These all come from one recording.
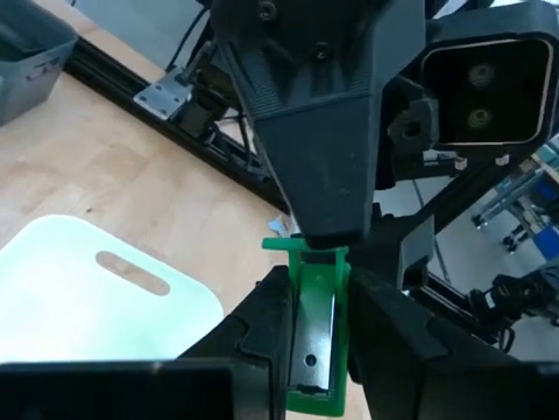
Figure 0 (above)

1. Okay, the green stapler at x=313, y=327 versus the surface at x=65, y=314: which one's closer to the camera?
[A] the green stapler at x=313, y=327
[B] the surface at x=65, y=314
A
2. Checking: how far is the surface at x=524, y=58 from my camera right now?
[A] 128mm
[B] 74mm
A
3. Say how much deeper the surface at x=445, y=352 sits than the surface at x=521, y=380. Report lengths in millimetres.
23mm
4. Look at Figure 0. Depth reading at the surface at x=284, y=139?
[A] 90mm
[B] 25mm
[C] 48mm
A
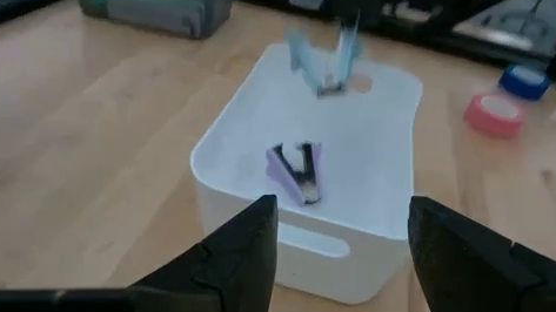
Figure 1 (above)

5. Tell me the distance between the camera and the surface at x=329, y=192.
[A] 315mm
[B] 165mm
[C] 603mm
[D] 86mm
A
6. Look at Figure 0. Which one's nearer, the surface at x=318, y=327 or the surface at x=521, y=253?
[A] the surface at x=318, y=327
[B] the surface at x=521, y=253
A
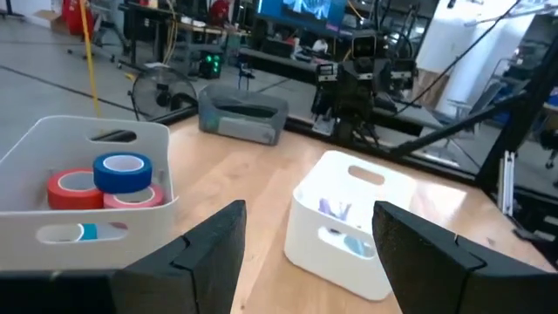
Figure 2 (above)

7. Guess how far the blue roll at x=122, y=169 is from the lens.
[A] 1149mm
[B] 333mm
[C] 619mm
B
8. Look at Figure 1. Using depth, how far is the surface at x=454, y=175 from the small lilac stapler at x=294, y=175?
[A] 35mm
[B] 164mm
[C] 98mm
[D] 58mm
B
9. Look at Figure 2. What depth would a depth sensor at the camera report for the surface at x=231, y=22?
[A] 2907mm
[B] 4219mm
B
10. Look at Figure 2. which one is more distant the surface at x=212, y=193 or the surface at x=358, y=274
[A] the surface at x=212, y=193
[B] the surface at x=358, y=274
A
